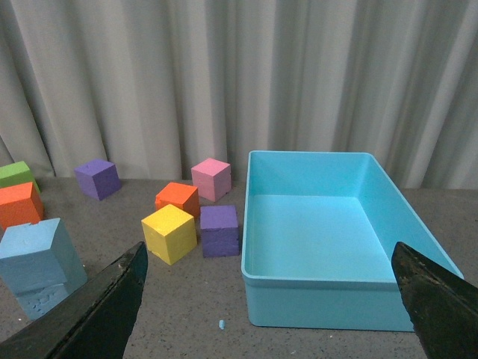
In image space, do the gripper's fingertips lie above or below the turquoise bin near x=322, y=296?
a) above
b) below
a
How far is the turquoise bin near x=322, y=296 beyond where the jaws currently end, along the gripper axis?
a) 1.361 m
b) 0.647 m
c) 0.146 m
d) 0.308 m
c
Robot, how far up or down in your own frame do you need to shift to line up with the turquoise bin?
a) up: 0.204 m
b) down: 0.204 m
b
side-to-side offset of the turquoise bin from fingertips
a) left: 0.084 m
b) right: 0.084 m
b
